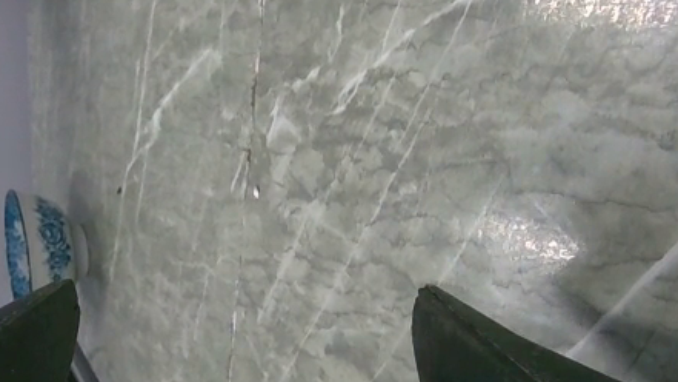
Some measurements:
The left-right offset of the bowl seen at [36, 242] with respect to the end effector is 6.9 inches left.
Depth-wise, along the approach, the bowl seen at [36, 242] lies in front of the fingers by 8.3 inches.
